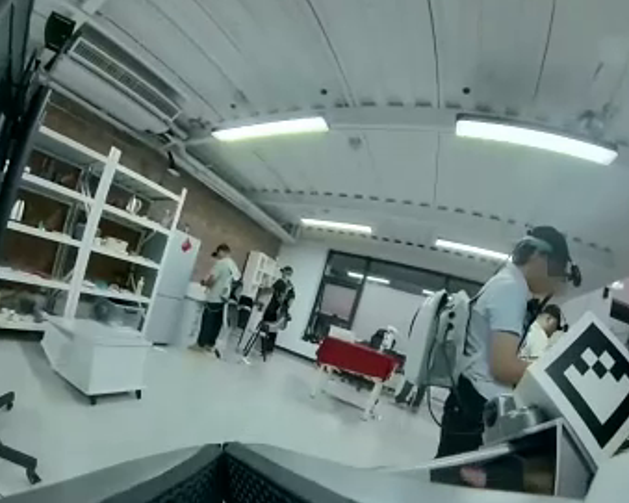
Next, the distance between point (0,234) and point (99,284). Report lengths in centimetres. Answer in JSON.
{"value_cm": 215.3}
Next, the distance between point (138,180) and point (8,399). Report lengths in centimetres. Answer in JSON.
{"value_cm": 241.6}
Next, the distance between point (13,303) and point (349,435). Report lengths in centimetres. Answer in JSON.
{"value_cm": 349.1}
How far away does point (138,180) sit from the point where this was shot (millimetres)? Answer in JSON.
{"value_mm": 2557}
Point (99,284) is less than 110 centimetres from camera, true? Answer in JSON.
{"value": false}
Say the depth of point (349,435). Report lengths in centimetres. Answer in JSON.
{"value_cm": 234.6}
